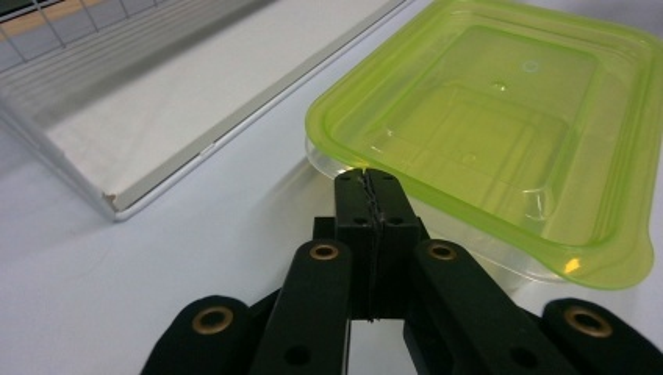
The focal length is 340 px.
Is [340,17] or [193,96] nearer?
[193,96]

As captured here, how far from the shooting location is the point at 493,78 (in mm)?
220

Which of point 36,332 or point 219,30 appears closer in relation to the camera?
point 36,332

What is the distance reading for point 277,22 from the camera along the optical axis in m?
0.253

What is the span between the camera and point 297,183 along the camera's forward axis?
0.173 meters

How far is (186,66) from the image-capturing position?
0.218 m

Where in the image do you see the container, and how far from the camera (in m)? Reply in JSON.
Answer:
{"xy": [501, 133], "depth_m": 0.194}

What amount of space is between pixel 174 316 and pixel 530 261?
0.130 m

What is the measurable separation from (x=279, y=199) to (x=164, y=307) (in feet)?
0.219

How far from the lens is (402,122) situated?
201mm

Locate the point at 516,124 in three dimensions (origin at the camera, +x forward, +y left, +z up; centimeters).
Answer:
(19.7, -10.8, 3.7)

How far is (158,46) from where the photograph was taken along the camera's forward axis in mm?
236

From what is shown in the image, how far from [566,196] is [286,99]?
6.47 inches

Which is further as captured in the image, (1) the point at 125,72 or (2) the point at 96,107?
(1) the point at 125,72

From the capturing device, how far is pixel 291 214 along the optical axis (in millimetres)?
161

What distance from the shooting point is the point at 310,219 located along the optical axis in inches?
6.26

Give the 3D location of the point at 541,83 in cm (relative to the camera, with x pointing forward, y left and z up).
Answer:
(21.4, -13.3, 6.6)

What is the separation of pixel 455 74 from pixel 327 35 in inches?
3.64
